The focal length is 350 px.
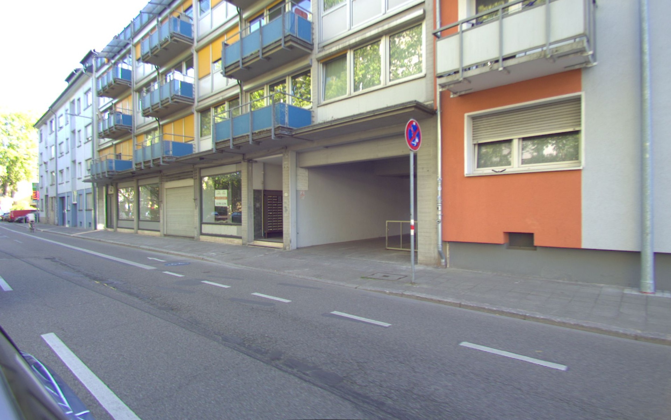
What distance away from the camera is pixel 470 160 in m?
7.84

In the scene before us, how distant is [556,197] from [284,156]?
8221 millimetres

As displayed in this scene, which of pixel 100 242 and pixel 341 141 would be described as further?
pixel 100 242

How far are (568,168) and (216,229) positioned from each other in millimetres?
13146

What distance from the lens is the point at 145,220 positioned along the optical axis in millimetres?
22213

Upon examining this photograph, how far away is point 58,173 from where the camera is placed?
37.4m

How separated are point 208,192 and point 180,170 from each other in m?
2.08

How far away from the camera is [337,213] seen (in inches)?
551

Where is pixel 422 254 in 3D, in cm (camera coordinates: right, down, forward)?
(269, 130, 1018)

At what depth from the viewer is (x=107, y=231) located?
25.7 meters

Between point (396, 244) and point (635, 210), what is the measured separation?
7978 mm

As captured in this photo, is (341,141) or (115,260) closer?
(341,141)

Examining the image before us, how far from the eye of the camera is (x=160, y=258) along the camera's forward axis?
11.9m

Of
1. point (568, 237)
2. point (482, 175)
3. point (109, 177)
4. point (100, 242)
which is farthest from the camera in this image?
point (109, 177)

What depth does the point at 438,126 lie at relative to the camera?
837 cm

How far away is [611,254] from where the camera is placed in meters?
6.20

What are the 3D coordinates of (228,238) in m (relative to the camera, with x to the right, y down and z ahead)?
(-4.29, 1.22, 14.72)

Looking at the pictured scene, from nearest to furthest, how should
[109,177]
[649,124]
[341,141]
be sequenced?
[649,124], [341,141], [109,177]

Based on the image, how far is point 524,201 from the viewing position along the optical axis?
6.95 meters

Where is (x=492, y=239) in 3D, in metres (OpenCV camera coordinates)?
(3.43, 0.63, 7.38)

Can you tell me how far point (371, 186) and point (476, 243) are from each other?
830cm

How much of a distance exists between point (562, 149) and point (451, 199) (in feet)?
7.53

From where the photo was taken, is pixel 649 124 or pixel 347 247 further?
pixel 347 247
